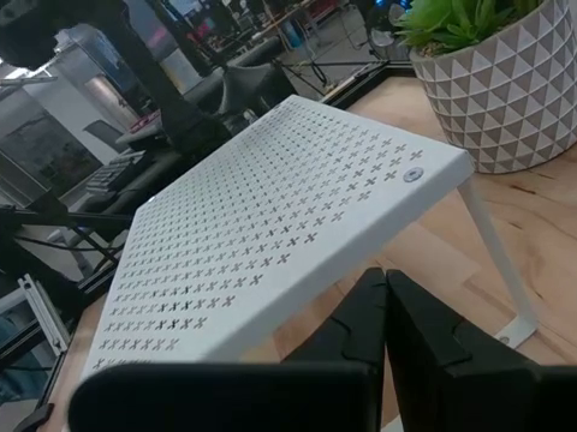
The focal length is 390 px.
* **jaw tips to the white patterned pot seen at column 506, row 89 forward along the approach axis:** 231 mm.
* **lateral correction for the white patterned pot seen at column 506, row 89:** Right.
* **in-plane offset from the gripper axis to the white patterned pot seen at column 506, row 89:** Right: 115 mm, up: 43 mm.
